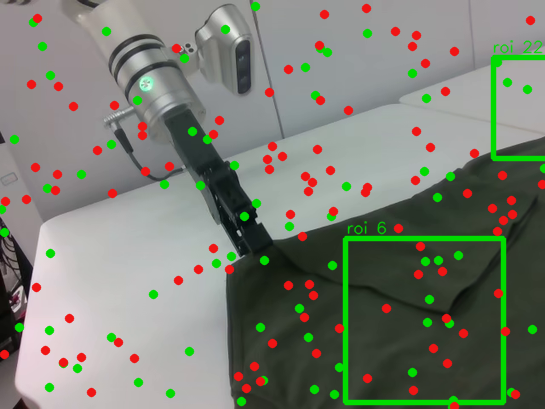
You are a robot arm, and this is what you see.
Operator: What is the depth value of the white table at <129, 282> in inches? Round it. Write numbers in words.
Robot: twenty inches
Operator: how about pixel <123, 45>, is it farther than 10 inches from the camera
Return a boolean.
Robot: true
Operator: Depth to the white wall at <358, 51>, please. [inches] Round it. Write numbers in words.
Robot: thirty-four inches
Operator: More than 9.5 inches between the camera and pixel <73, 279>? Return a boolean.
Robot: true
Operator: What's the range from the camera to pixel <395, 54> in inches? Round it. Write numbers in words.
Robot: thirty-five inches
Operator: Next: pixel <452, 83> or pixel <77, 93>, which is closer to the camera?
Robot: pixel <77, 93>
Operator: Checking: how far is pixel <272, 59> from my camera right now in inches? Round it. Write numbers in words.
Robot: thirty-two inches
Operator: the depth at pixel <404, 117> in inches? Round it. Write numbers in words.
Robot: thirty-one inches
